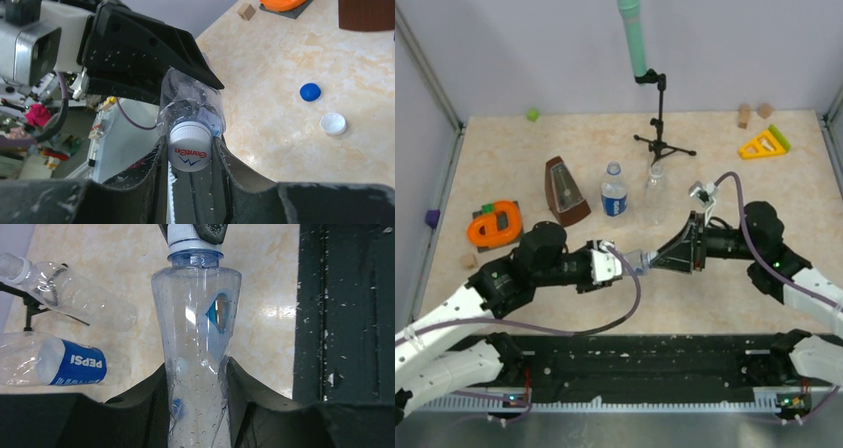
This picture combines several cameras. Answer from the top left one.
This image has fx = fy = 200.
closer to camera: the printed white cap at (188, 148) or point (169, 81)? Tell me briefly.
Answer:
Closer: the printed white cap at (188, 148)
If I'm looking through this camera, how far away is point (272, 89)? Answer in a sentence.
Answer:
The camera is 399mm from point (272, 89).
Answer this for the image: point (285, 94) closer to the camera than point (77, 97)? Write 1 for yes and 0 for no.
Answer:
1
Compare the depth of point (37, 11) and point (191, 80); which is closer to the camera? Tell me briefly.
Answer:
point (37, 11)
Let me check the distance from point (272, 89) to the printed white cap at (188, 148). Tell me briefly.
Answer:
Estimated: 318mm.
Point (194, 76) — depth? Tell me briefly.
Answer:
About 194mm.
Judging from the image, how far is point (285, 94) from point (191, 80)? Tell me briefly.
Answer:
roughly 249mm
For the log: distance between point (194, 76) and point (37, 11)? Tell me briefly.
Answer:
Approximately 127mm.
